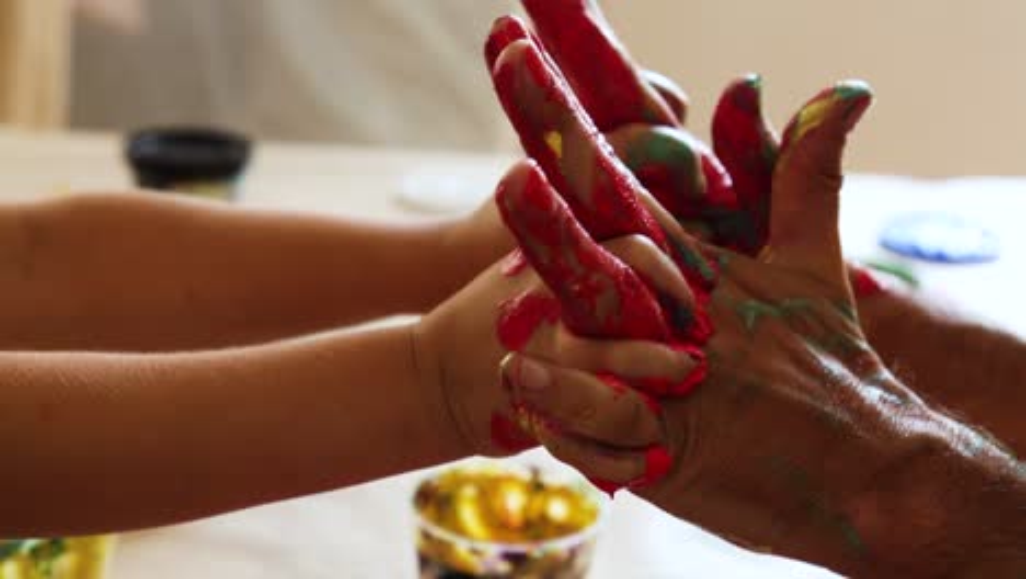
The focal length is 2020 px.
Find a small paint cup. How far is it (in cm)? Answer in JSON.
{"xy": [189, 161], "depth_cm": 114.2}
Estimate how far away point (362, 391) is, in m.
0.726
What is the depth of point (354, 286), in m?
0.877
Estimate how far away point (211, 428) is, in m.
0.713
